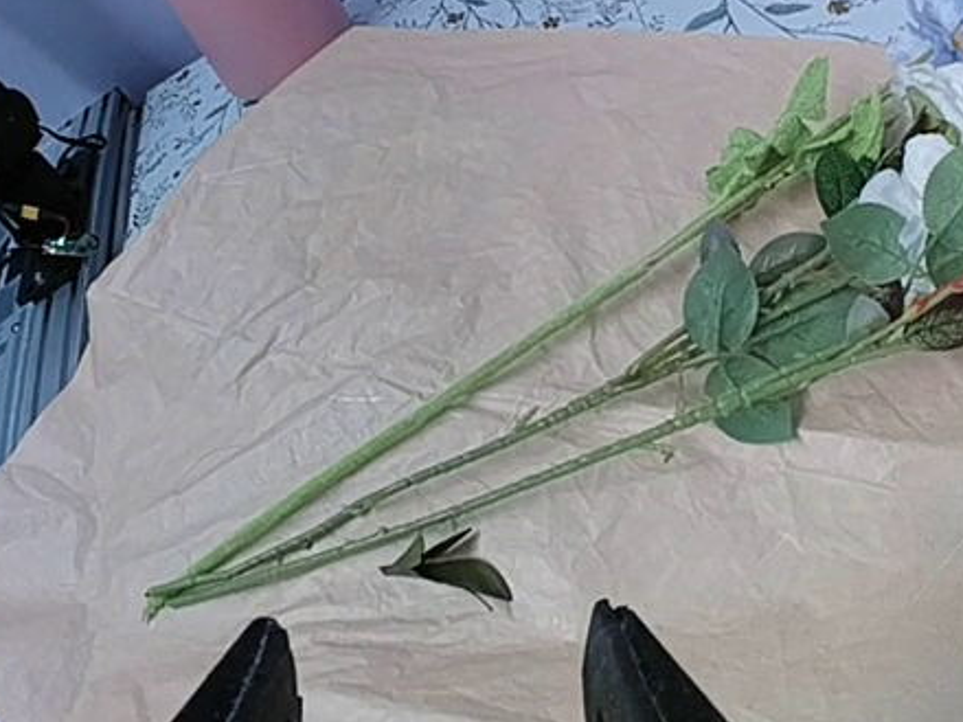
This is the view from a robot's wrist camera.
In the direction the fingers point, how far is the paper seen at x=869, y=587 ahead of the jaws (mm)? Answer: 82 mm
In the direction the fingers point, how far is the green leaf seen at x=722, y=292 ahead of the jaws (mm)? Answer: 190 mm
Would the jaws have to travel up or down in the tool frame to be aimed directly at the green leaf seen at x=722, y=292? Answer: Down
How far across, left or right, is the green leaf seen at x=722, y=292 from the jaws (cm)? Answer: 11.6 cm right
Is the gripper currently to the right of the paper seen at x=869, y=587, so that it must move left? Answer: No
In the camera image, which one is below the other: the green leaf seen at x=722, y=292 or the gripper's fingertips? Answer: The gripper's fingertips
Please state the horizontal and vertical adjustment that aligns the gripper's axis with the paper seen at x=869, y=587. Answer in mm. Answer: 150 mm right, 103 mm down
